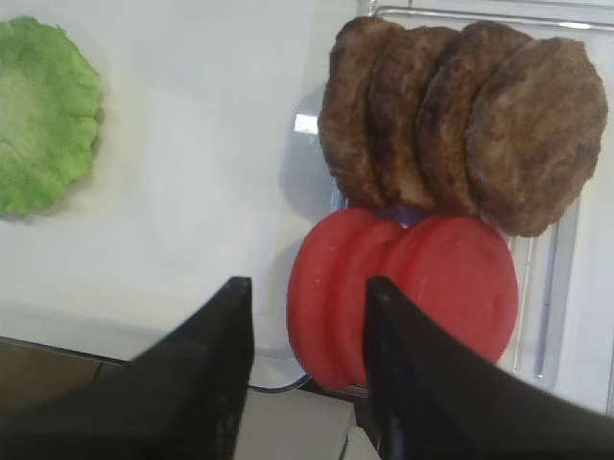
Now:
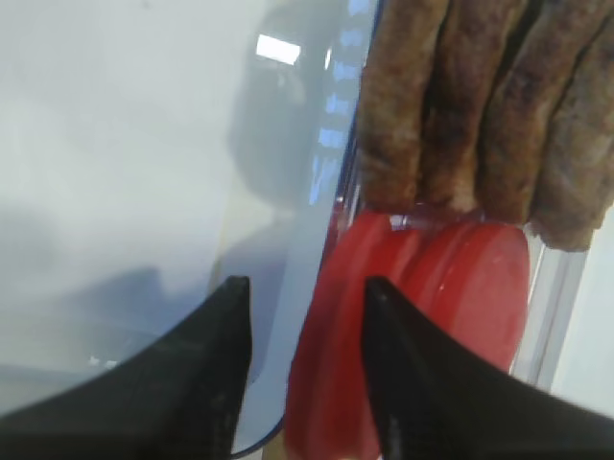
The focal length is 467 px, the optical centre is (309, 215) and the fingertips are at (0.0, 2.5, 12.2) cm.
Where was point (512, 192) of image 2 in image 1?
[446, 186]
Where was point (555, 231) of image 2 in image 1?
[498, 217]
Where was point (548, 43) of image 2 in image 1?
[438, 88]
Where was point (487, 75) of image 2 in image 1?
[398, 112]
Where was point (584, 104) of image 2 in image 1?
[478, 123]
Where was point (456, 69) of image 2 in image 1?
[376, 111]
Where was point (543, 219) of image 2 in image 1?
[486, 209]
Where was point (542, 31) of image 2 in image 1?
[436, 81]
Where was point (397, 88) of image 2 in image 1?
[336, 125]
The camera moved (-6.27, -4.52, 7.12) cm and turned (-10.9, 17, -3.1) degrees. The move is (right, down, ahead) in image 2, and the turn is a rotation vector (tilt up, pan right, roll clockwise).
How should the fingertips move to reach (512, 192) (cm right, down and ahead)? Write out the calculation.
In image 1: (446, 186)
Lens distortion: small
Without the rotation = (446, 186) rotated by (10.9, -17, 3.1) degrees = (309, 101)
Shift in x = 309 - 512 = -203 px
Pixels from centre = 309 - 309 = 0 px
Depth = (focal length * move right - pixels from centre * move ahead) / shift = (467 * (-6.27) - 0 * 7.12) / (-203) = (-2928.09 - 0) / (-203) = -2928.09 / (-203) = 14.4 cm
Right of the camera = (x - centre x) * depth / focal length = (512 - 309) * 14.4 / 467 = 6.3 cm
Down from the camera = (y - centre y) * depth / focal length = (192 - 215) * 14.4 / 467 = -0.7 cm
Offset = (right, down, depth) - fingertips = (6.3, -0.7, 14.4) - (0.0, 2.5, 12.2) = (6.3, -3.2, 2.2) cm
Is that point where the fingertips would close? no
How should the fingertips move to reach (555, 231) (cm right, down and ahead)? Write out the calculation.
In image 1: (498, 217)
Lens distortion: small
Without the rotation = (498, 217) rotated by (10.9, -17, 3.1) degrees = (353, 136)
Shift in x = 353 - 555 = -202 px
Pixels from centre = 353 - 309 = 44 px
Depth = (focal length * move right - pixels from centre * move ahead) / shift = (467 * (-6.27) - 44 * 7.12) / (-202) = (-2928.09 - 313.28) / (-202) = -3241.37 / (-202) = 16.0 cm
Right of the camera = (x - centre x) * depth / focal length = (555 - 309) * 16.0 / 467 = 8.4 cm
Down from the camera = (y - centre y) * depth / focal length = (231 - 215) * 16.0 / 467 = 0.5 cm
Offset = (right, down, depth) - fingertips = (8.4, 0.5, 16.0) - (0.0, 2.5, 12.2) = (8.4, -2.0, 3.8) cm
Is that point where the fingertips would close? no
